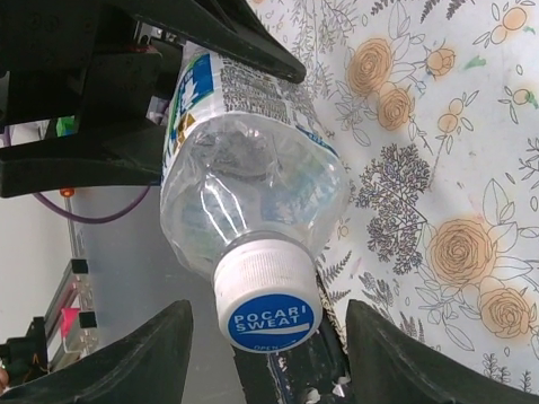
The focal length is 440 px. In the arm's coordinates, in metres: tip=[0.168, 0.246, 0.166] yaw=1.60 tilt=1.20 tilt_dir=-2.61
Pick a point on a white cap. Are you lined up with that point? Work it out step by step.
White cap: at (264, 280)
Going straight down, the gripper lands at: (482, 301)
Offset right in the picture ≈ 0.023 m (measured parallel to the ground, though from here the point appears left of the landing spot)
Offset up in the picture ≈ 0.009 m
Picture right, in the arm's axes = (cos(yaw), sin(yaw)) = (cos(1.60), sin(1.60)) = (-0.029, 1.000)
Picture up, in the arm's axes = (-sin(yaw), cos(yaw)) = (-1.000, -0.029)
Move = offset right × picture right + offset up × picture up = 0.023 × (-0.029, 1.000) + 0.009 × (-1.000, -0.029) = (-0.010, 0.023) m
New position = tip + move = (0.168, 0.246) + (-0.010, 0.023) = (0.158, 0.269) m
Distance to move = √((-0.010)² + 0.023²) = 0.025 m
Lined up (within 0.02 m)? 0.025 ≥ 0.02, so no
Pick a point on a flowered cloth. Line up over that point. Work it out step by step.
Flowered cloth: at (471, 95)
Going straight down, the gripper lands at: (482, 301)
Offset right in the picture ≈ 0.000 m
Offset up in the picture ≈ 0.117 m
Picture right, in the arm's axes = (cos(yaw), sin(yaw)) = (cos(1.60), sin(1.60)) = (-0.029, 1.000)
Picture up, in the arm's axes = (-sin(yaw), cos(yaw)) = (-1.000, -0.029)
Move = offset right × picture right + offset up × picture up = 0.000 × (-0.029, 1.000) + 0.117 × (-1.000, -0.029) = (-0.117, -0.003) m
New position = tip + move = (0.168, 0.246) + (-0.117, -0.003) = (0.051, 0.243) m
Distance to move = √((-0.117)² + (-0.003)²) = 0.117 m
Lined up before moving (within 0.02 m)? 0.117 ≥ 0.02, so no
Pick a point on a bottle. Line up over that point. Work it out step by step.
Bottle: at (254, 193)
Going straight down, the gripper lands at: (482, 301)
Offset right in the picture ≈ 0.004 m
Offset up in the picture ≈ 0.037 m
Picture right, in the arm's axes = (cos(yaw), sin(yaw)) = (cos(1.60), sin(1.60)) = (-0.029, 1.000)
Picture up, in the arm's axes = (-sin(yaw), cos(yaw)) = (-1.000, -0.029)
Move = offset right × picture right + offset up × picture up = 0.004 × (-0.029, 1.000) + 0.037 × (-1.000, -0.029) = (-0.037, 0.003) m
New position = tip + move = (0.168, 0.246) + (-0.037, 0.003) = (0.131, 0.249) m
Distance to move = √((-0.037)² + 0.003²) = 0.037 m
Lined up before moving (within 0.02 m)? 0.037 ≥ 0.02, so no
